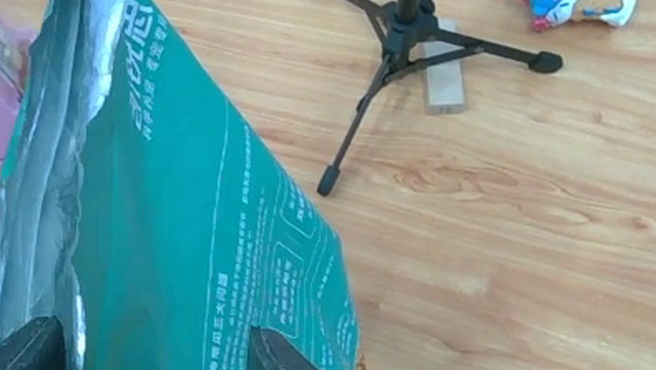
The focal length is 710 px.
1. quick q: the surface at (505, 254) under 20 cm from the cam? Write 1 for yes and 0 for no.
0
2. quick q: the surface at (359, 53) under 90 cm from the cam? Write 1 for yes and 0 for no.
1
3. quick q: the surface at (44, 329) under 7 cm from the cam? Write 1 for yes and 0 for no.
0
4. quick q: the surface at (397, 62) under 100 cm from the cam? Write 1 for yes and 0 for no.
1
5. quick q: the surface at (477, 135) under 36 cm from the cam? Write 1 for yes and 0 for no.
0
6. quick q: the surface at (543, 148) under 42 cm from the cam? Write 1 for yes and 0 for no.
0
